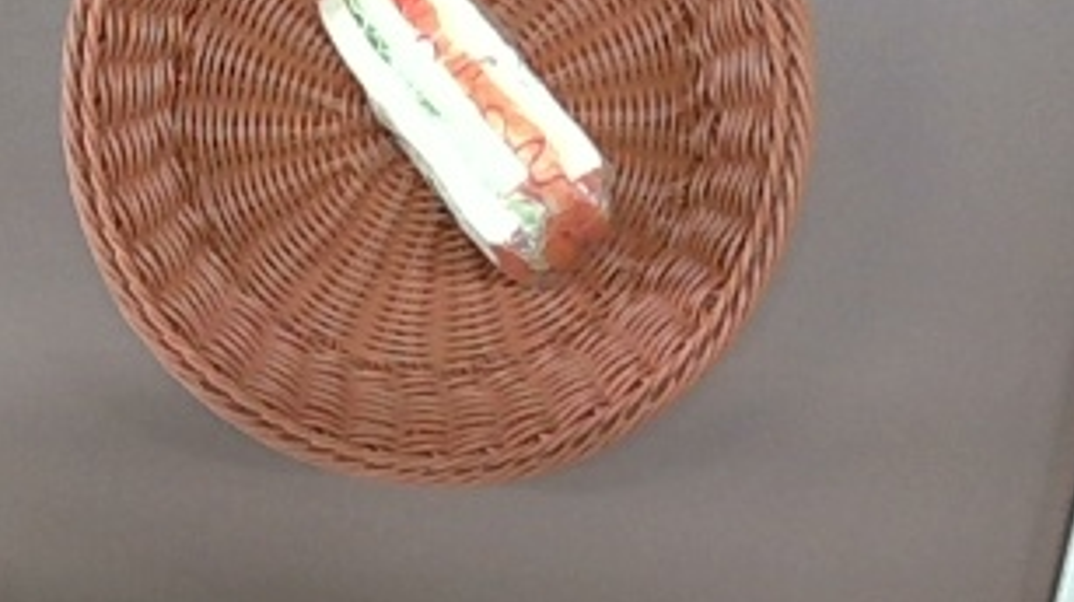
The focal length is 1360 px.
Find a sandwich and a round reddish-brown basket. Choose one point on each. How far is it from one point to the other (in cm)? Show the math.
Sandwich: pixel (467, 103), depth ≈ 49.1 cm
Round reddish-brown basket: pixel (194, 232), depth ≈ 58.3 cm
Gap across the image ≈ 11.9 cm
Depth gap = 58.3 - 49.1 = 9.2 cm
Distance = sqrt(gap across the image^2 + depth gap^2) = sqrt(11.9^2 + 9.2^2) = 15.0 cm
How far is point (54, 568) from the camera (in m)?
0.646
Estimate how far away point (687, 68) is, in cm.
56.8
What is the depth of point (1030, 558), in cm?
63.3
